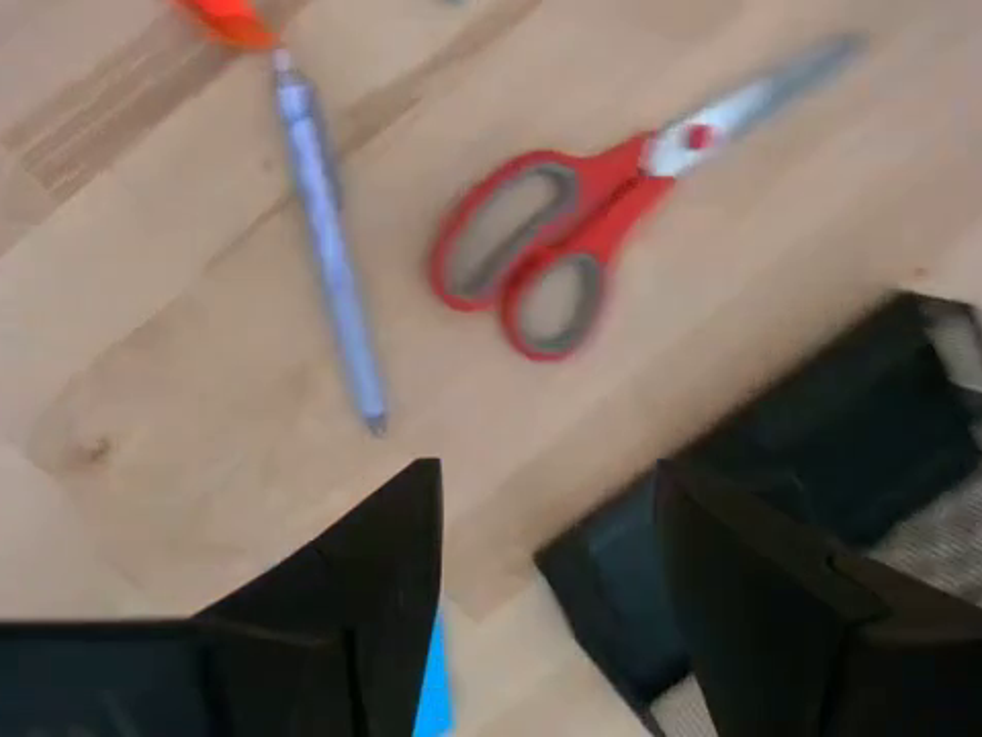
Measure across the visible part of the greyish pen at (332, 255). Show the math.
Physical size: about 14.3 cm
Opposite edges: (288, 51), (371, 431)
Size in the image = sqrt((371 - 288)^2 + (431 - 51)^2) = 389 px
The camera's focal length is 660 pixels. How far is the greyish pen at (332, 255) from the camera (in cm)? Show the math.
Distance from the camera = focal length * physical size / size in the image = 660 * 14.3 / 389 = 24.3 cm
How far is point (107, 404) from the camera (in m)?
0.249
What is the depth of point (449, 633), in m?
0.301
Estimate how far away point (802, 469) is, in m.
0.305
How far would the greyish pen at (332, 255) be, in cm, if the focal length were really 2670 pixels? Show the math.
Distance from the camera = focal length * physical size / size in the image = 2670 * 14.3 / 389 = 98.2 cm
